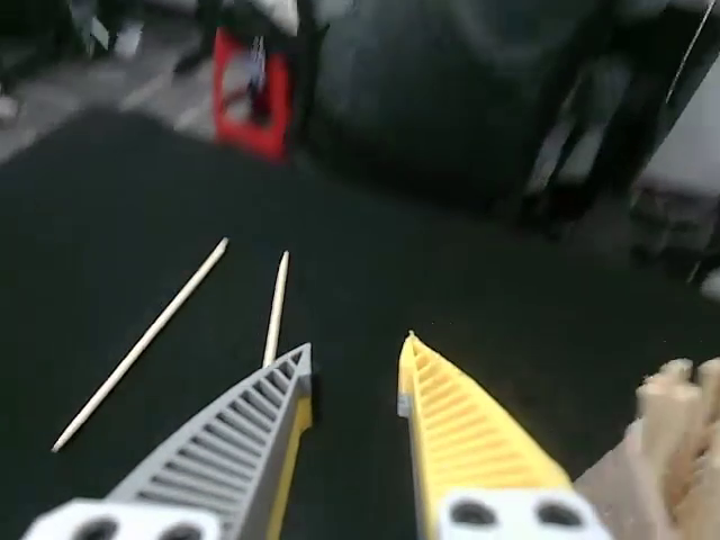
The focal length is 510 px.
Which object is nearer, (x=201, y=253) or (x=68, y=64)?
(x=201, y=253)

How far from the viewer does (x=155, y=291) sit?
15.39 inches

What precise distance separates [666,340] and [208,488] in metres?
0.420

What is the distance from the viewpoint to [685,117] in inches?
57.65

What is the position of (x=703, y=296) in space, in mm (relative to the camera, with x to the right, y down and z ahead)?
(303, 28, 437)

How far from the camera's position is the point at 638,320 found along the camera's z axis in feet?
1.355

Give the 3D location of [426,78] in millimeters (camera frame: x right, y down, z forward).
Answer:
(112, -262, 723)

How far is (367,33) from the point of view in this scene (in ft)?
2.392

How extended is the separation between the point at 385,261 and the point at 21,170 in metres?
0.344

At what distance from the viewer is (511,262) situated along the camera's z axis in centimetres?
44.3

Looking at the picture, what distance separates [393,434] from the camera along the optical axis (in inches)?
12.94

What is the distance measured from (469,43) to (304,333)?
481 mm

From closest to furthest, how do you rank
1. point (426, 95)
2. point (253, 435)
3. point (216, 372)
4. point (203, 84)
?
1. point (253, 435)
2. point (216, 372)
3. point (426, 95)
4. point (203, 84)

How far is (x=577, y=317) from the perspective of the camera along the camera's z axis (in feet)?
1.343

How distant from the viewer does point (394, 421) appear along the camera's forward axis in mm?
335

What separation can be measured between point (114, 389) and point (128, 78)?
2125mm

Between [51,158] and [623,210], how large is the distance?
1608 millimetres

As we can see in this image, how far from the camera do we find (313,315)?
1.271 ft

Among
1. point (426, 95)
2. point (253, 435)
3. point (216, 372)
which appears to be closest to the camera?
point (253, 435)

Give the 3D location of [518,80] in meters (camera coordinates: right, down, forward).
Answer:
(0.225, -0.242, 0.679)

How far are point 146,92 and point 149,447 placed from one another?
2.048 m

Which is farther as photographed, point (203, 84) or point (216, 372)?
point (203, 84)
